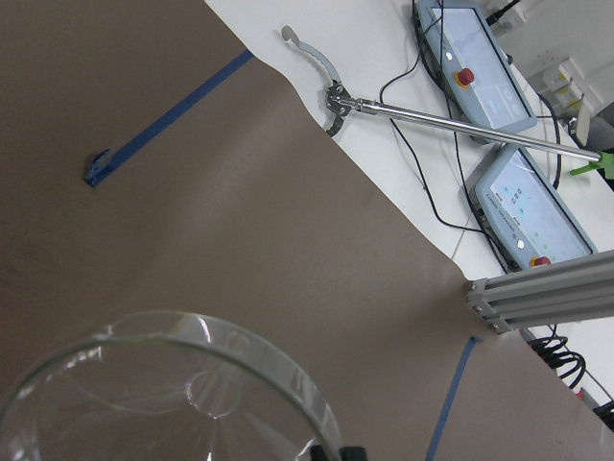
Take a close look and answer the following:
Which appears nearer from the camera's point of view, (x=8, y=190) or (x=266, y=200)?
(x=8, y=190)

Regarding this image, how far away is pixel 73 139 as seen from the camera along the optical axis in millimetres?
344

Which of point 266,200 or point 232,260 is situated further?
point 266,200

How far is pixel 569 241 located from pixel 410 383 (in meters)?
0.57

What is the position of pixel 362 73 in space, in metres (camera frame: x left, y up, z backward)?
(-0.086, 0.252, -0.705)

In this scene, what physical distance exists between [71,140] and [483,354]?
1.553 feet

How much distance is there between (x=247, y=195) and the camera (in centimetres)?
41.3

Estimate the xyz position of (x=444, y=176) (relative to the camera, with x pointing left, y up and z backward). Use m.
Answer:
(-0.229, 0.095, -0.746)

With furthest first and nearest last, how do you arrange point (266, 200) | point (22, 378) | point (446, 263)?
point (446, 263), point (266, 200), point (22, 378)

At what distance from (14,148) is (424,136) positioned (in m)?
0.60

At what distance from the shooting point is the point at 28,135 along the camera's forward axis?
32.7cm

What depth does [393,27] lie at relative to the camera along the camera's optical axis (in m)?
0.79

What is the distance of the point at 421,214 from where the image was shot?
0.69 m

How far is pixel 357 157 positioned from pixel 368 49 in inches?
8.36

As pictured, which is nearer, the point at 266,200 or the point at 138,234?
the point at 138,234

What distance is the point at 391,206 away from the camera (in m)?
0.51

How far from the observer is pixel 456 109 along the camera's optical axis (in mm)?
809

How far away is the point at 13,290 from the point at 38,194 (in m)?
0.07

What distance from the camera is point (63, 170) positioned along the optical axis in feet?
1.10

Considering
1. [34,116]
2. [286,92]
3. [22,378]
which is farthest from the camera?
[286,92]

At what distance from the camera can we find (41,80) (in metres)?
0.34

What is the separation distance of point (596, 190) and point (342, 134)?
0.74m

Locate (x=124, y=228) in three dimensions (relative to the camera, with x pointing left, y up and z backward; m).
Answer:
(0.142, 0.004, -0.345)
